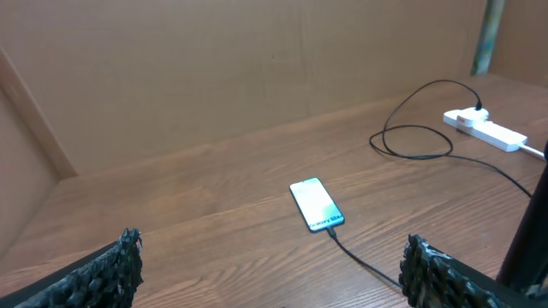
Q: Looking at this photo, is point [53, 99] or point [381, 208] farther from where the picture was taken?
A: I think point [53, 99].
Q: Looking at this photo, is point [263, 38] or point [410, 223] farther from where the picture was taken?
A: I think point [263, 38].
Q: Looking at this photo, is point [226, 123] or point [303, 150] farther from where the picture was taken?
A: I think point [226, 123].
